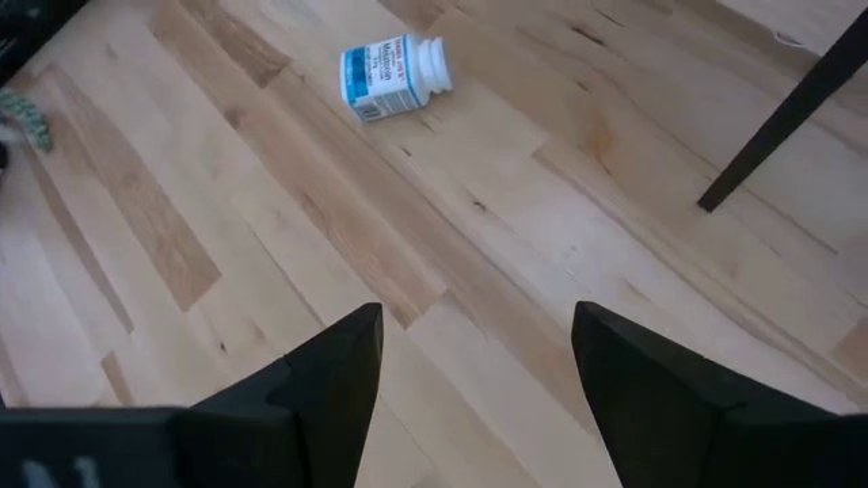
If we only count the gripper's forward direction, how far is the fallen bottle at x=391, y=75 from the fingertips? approximately 25.9cm
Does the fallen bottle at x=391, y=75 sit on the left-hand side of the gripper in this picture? yep
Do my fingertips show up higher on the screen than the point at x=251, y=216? nope
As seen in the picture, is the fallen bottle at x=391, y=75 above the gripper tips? yep
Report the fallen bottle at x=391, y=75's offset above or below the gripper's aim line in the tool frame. 6.2cm up
